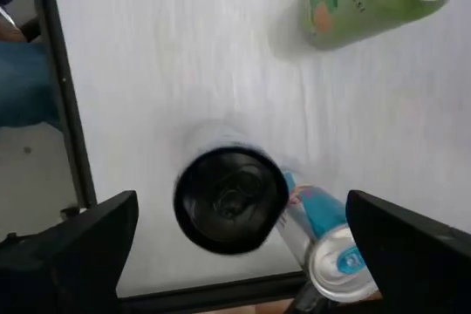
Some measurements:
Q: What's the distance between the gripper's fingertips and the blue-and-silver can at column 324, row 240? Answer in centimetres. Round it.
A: 9
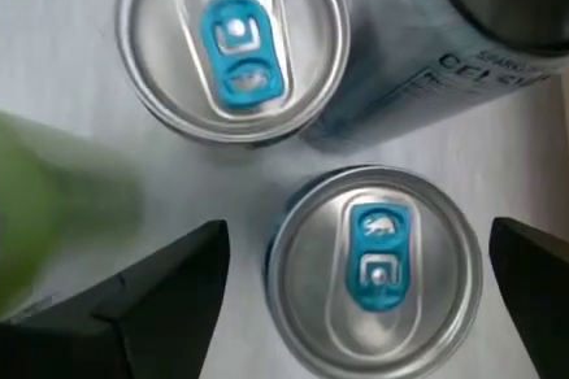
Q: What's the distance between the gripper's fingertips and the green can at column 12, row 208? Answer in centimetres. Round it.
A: 9
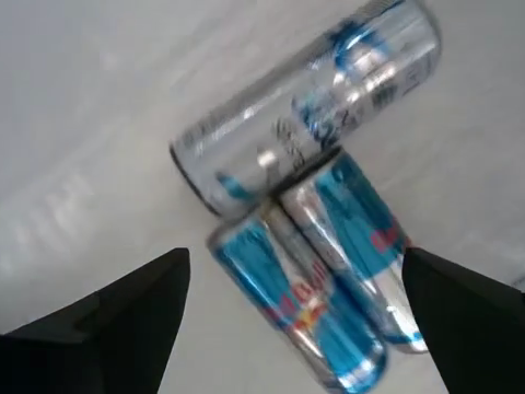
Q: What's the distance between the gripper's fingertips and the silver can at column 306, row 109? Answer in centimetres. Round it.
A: 10
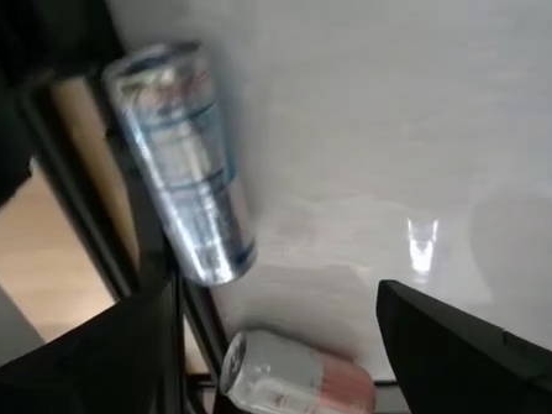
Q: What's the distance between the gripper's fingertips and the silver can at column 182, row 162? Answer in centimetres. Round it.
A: 11
